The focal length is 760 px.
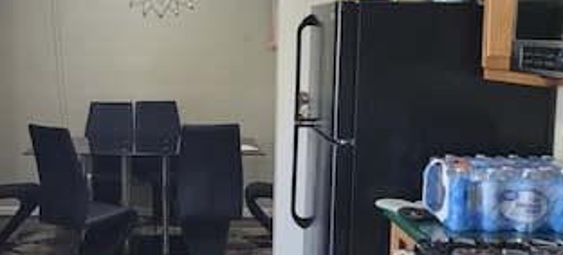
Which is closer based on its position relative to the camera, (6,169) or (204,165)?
(204,165)

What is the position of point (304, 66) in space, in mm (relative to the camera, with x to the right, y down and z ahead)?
(94, -270, 3414)

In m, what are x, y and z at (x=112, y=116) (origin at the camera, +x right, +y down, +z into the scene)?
(-1.25, -0.08, 5.56)

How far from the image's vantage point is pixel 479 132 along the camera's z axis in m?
2.69

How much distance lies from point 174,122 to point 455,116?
3290 millimetres

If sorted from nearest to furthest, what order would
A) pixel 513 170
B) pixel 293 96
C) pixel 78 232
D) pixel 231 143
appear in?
pixel 513 170 < pixel 293 96 < pixel 231 143 < pixel 78 232

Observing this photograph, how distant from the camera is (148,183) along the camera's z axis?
5.79m

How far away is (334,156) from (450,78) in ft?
1.51

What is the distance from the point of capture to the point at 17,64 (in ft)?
18.9

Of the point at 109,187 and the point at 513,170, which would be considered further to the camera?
the point at 109,187

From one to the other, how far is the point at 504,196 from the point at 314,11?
112cm

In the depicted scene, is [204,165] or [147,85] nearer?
[204,165]

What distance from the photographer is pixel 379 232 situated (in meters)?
2.72

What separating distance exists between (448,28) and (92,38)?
3.78 meters

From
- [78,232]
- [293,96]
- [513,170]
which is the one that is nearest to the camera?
[513,170]

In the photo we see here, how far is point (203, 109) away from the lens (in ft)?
19.7

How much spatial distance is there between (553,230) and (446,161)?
0.34 m

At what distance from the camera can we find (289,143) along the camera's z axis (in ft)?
11.4

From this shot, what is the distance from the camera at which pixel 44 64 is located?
5.81 m

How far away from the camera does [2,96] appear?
578 cm

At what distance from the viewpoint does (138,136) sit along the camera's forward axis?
17.8ft

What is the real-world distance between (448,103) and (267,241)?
2.91 metres

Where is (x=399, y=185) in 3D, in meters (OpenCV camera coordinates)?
(0.40, 0.20, 2.71)
